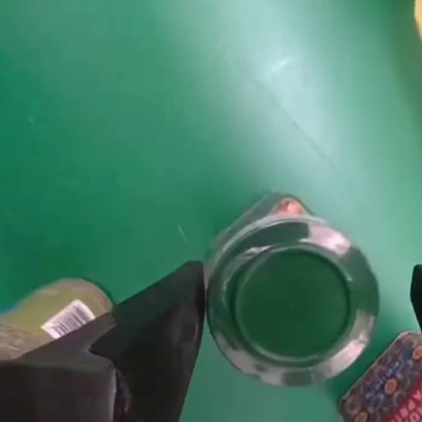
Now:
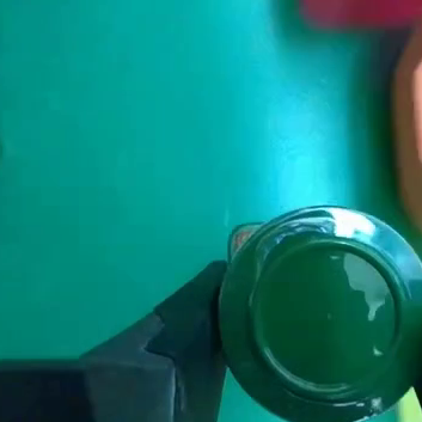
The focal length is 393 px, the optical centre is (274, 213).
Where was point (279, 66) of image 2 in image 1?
out of view
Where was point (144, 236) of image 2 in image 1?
[126, 34]
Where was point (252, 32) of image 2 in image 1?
out of view
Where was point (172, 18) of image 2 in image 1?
out of view
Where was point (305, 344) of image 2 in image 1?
moved
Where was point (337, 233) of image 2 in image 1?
moved
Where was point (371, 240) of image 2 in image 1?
moved
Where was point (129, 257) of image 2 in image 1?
[120, 63]
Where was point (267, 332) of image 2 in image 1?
moved
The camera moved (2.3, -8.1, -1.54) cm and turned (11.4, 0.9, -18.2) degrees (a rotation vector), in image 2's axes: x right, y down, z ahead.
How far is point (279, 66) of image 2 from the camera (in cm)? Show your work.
Same point in image 1: out of view, so can't triangulate
Depth by eye: about 24.0 cm
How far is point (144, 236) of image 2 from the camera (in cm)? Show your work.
Same point in image 1: (126, 34)
Lens distortion: small
With the camera's turn undone = (126, 34) rotated by (-11.4, -0.9, 18.2) degrees = (178, 85)
Disparity in y = 85 - 236 = -151 px
Pixels from centre = 85 - 213 = -128 px
Depth = (focal length * move down - pixels from centre * move ahead) / disparity = (393 * (-8.1) - (-128) * (-1.54)) / (-151) = (-3183.3 - 197.12) / (-151) = -3380.42 / (-151) = 22.4 cm
